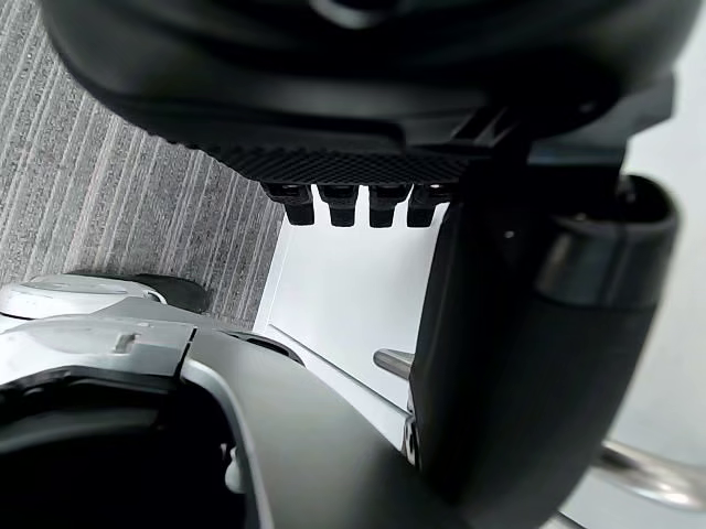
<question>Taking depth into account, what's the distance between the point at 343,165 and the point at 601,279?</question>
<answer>5.3 centimeters</answer>
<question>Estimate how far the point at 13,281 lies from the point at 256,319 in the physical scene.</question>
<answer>32.5 centimeters</answer>
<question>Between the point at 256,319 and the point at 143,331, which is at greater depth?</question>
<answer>the point at 256,319</answer>
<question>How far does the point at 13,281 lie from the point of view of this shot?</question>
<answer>43.7 centimeters</answer>
